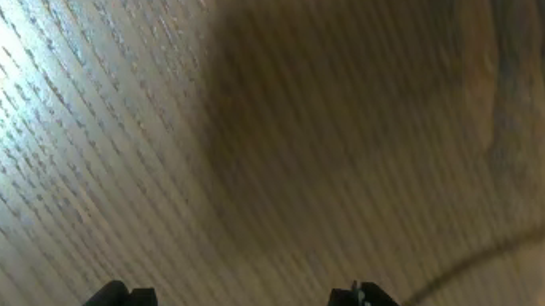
Looking at this photo, what's the depth of point (337, 115) in inches? Tell me briefly.
Estimated at 5.4 in.

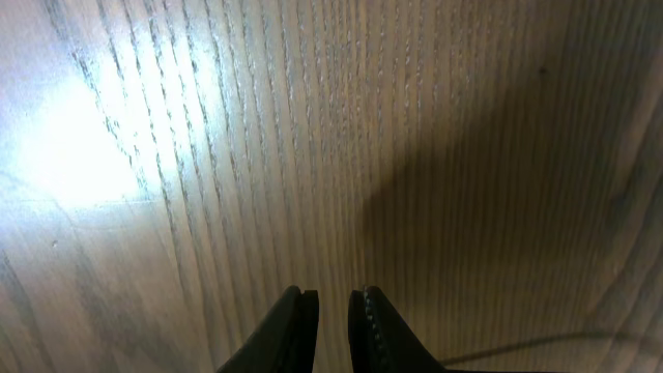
Looking at this photo, what's the depth of point (609, 298) in inches? Tell me briefly.
Estimated at 6.0 in.

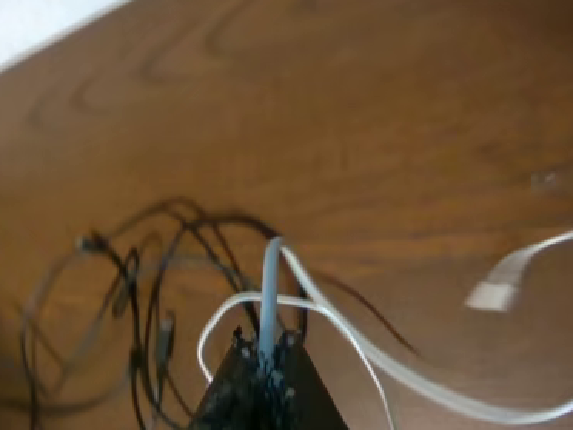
Looking at this photo, what's the depth of point (472, 142) in inches? Tell me briefly.
Estimated at 14.1 in.

